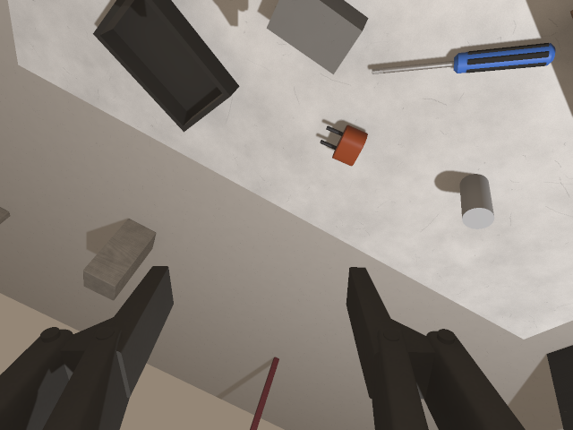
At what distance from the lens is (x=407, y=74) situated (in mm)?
339

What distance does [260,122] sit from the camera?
1.382ft

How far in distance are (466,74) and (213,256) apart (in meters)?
2.139

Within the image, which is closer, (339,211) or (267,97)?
(267,97)

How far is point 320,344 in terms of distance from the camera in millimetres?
2698

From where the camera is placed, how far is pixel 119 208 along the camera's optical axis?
89.55 inches

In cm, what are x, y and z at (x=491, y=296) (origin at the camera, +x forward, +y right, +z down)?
(50.2, 28.3, 11.2)

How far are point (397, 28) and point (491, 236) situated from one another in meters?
0.267

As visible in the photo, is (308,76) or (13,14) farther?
(13,14)

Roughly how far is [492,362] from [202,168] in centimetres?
206.5

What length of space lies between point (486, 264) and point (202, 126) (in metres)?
0.400

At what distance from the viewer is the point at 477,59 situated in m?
0.299

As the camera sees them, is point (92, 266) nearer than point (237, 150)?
No

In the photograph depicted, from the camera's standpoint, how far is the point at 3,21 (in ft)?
5.197

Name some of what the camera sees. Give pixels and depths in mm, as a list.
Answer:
- block (319, 29): 300 mm
- cylinder (476, 202): 355 mm
- screwdriver (488, 60): 297 mm
- tray (166, 58): 398 mm
- plug (347, 144): 378 mm

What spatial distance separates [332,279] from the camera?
84.02 inches

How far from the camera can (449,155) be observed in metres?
0.381

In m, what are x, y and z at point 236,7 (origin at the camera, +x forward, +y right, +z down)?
(0.344, -0.047, -0.196)
